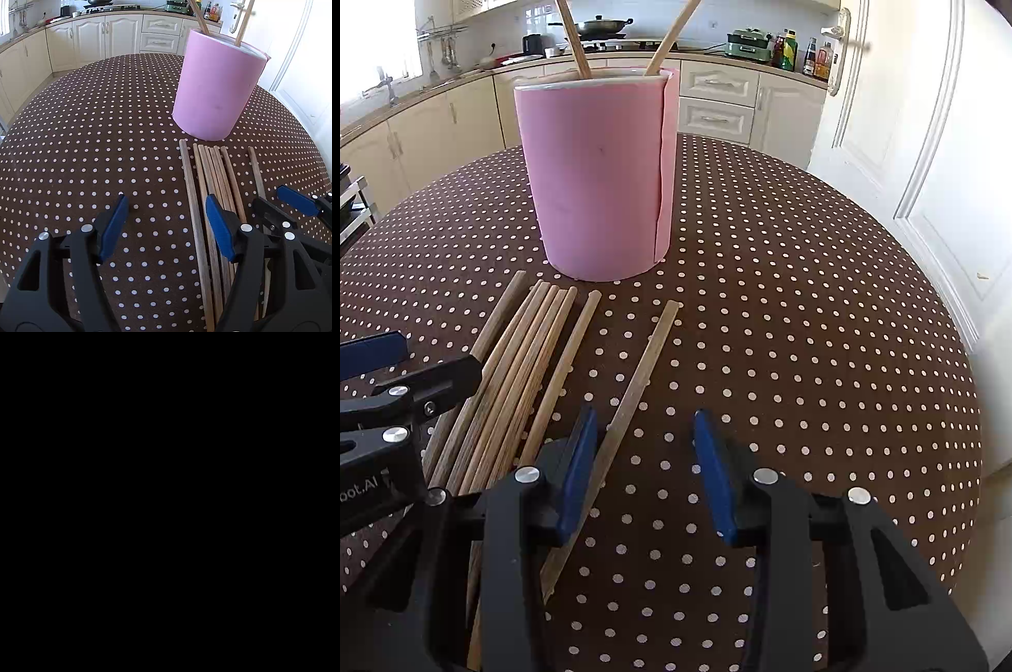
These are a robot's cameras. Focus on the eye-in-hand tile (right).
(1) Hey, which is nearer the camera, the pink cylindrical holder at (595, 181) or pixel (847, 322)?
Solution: The pink cylindrical holder at (595, 181).
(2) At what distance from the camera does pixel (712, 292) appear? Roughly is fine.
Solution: 7 in.
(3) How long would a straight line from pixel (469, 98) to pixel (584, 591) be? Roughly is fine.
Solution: 83 in.
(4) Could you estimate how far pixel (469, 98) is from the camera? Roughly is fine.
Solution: 45 in.
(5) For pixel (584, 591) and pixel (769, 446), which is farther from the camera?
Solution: Pixel (769, 446).
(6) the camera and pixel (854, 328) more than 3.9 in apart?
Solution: Yes.
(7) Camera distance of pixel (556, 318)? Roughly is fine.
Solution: 6 in.
